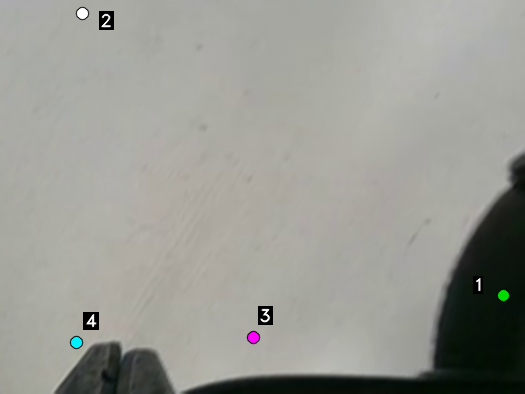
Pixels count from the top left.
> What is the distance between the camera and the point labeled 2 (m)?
0.457 meters.
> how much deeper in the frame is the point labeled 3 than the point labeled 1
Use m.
0.248 meters.
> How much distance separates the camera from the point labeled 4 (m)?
0.406 meters.
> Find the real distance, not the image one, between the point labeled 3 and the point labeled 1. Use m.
0.259 meters.
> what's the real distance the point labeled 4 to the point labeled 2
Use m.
0.187 meters.
